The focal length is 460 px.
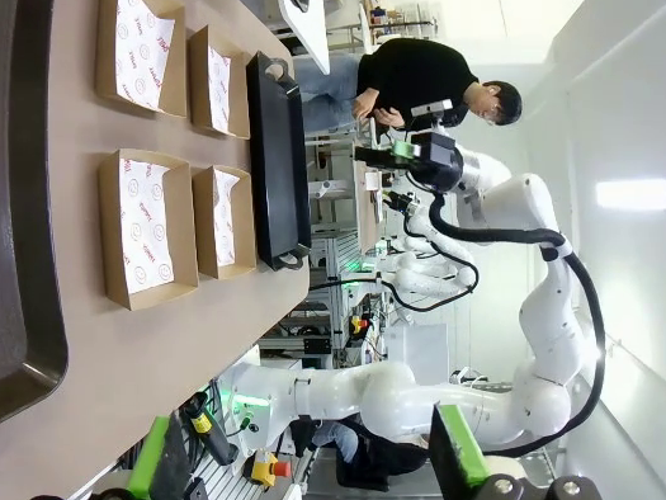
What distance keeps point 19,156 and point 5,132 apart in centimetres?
2.2

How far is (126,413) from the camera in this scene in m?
0.389

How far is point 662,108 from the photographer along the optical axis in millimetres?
2209

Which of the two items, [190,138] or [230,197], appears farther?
[230,197]

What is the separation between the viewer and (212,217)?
55.0 centimetres

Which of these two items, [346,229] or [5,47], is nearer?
[5,47]

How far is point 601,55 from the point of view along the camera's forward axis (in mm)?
2874

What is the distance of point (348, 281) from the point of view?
101.98 inches

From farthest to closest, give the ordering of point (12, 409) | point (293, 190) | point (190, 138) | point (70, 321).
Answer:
point (293, 190) > point (190, 138) > point (70, 321) > point (12, 409)

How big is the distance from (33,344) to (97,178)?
0.163m

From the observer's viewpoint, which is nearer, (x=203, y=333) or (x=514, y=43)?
(x=203, y=333)

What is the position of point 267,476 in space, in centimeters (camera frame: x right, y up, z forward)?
(-15.6, -54.2, 100.2)

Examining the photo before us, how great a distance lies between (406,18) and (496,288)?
2.969 metres

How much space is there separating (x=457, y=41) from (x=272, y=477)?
177.81 inches

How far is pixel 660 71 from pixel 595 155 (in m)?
1.122

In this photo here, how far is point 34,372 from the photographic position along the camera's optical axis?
271mm

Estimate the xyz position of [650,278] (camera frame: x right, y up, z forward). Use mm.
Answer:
(2057, -163, 2480)

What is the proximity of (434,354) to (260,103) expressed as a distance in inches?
95.93

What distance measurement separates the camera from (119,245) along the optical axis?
0.367 metres

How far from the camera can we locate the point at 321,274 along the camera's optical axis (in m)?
2.533

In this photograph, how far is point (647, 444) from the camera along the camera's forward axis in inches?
89.02

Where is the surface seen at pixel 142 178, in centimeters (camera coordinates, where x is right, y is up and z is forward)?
(-19.7, 7.6, 44.6)

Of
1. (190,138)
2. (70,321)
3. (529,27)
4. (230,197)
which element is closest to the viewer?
(70,321)
